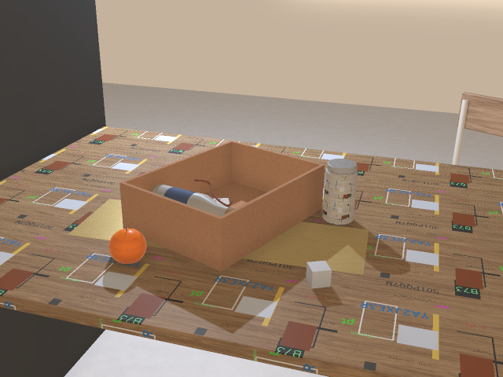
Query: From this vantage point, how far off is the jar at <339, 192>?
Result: ~4.4ft
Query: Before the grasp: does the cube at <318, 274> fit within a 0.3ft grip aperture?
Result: yep
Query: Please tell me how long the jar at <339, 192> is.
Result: ~0.5ft
